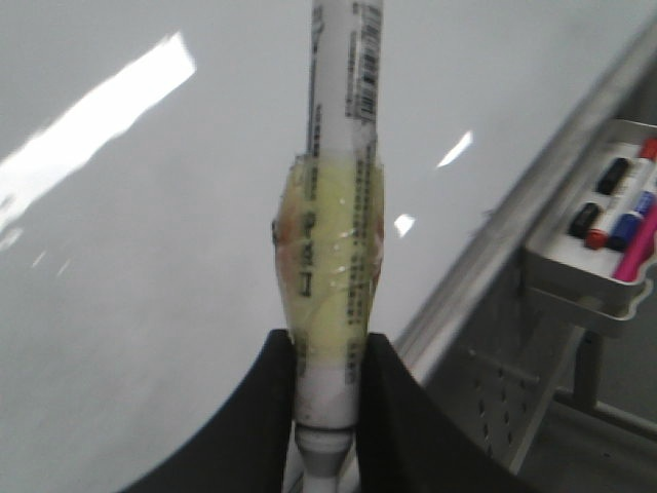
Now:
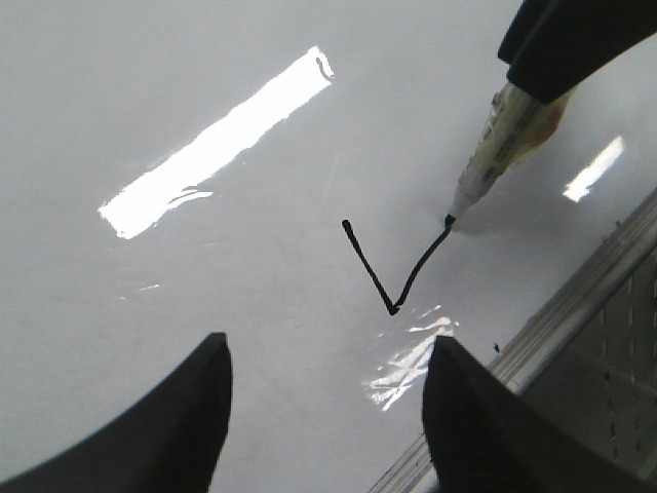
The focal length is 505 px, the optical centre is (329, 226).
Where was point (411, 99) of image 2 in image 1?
[232, 63]
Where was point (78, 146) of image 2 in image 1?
out of view
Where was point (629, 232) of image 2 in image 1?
[499, 224]
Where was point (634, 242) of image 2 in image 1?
[505, 235]
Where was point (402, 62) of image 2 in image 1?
[219, 14]
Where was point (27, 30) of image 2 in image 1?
out of view
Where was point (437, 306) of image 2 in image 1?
hidden
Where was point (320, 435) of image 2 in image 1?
out of view
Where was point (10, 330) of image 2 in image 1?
out of view
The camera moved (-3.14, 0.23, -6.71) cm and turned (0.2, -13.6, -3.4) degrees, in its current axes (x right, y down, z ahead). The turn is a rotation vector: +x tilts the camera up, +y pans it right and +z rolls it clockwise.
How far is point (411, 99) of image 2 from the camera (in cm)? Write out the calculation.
Match in image 1: (232, 63)
Lens distortion: small
Corrected for the turn = (232, 63) rotated by (-0.2, 13.6, 3.4) degrees = (363, 65)
Disparity in x = 363 - 411 = -48 px
Pixels from centre = 363 - 329 = 34 px
Depth = (focal length * move right - pixels from centre * move ahead) / disparity = (505 * (-3.14) - 34 * (-6.71)) / (-48) = (-1585.7 - (-228.14)) / (-48) = -1357.56 / (-48) = 28.3 cm
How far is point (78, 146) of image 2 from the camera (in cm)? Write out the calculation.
Match in image 1: out of view, so can't triangulate
Estimated depth ~ 24.8 cm
